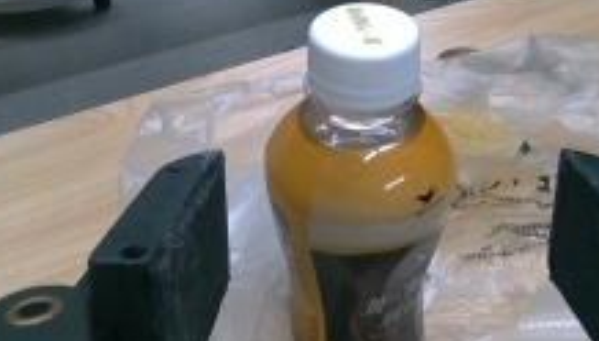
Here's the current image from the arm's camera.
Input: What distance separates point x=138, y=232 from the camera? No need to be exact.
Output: 8 cm
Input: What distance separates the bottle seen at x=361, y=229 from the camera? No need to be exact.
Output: 16 cm
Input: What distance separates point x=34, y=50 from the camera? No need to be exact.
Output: 164 cm
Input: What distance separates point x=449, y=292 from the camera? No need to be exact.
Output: 29 cm
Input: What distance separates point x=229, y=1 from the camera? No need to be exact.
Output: 182 cm
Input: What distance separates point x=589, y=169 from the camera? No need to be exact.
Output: 9 cm
